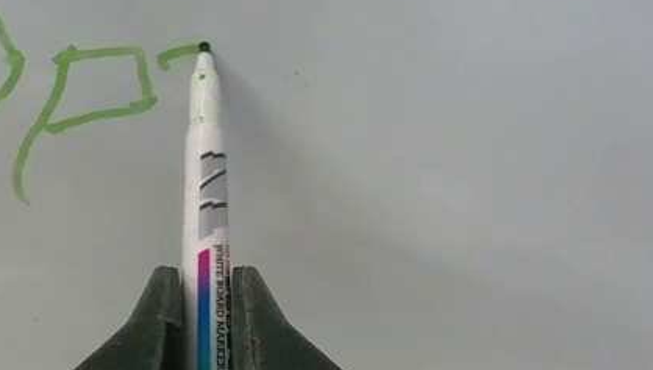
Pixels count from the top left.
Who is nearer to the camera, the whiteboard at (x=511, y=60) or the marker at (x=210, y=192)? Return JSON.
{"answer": "marker"}
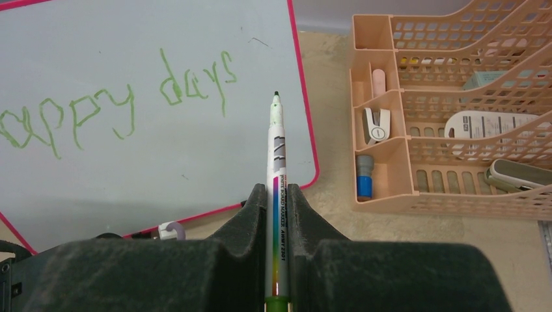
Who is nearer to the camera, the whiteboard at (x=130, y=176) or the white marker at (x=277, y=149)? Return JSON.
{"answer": "white marker"}
